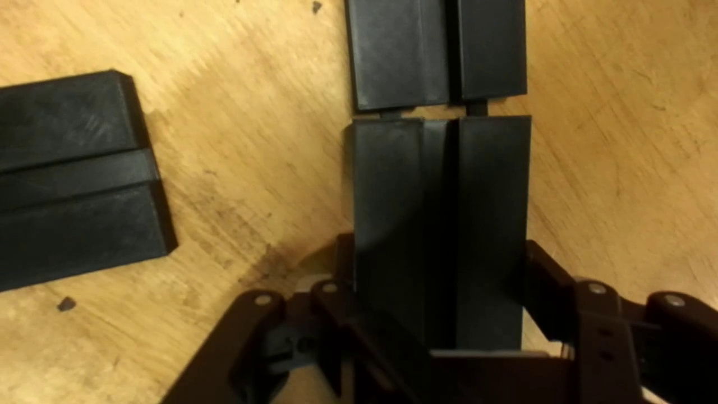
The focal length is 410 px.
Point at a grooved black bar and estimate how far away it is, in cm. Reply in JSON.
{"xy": [495, 138], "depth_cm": 14.4}
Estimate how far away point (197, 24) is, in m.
0.146
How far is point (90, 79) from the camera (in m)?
0.131
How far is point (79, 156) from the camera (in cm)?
13.3
